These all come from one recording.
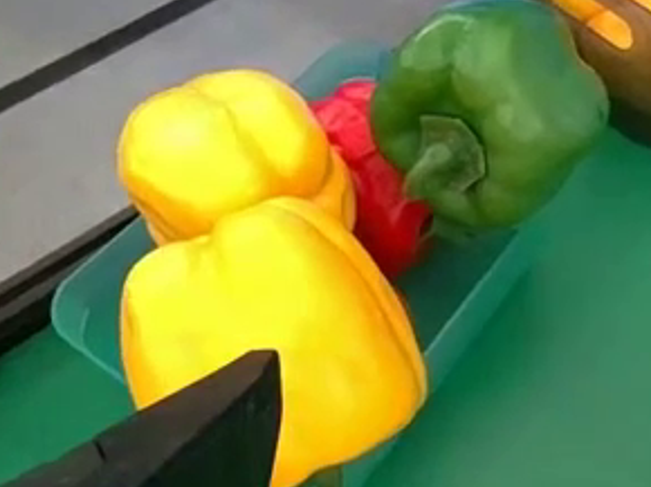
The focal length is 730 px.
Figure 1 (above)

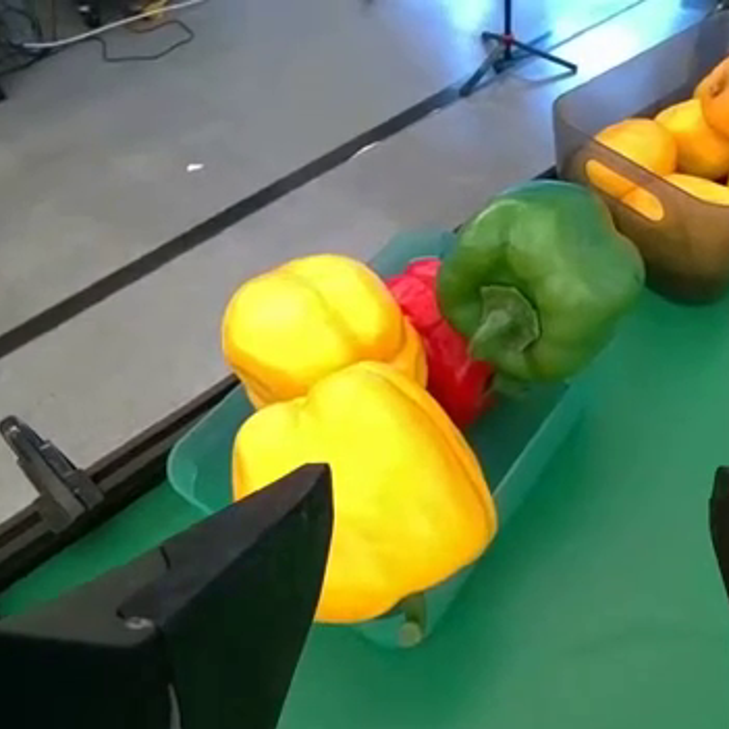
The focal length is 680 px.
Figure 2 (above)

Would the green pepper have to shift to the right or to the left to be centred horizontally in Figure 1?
left
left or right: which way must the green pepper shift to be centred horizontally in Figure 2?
left
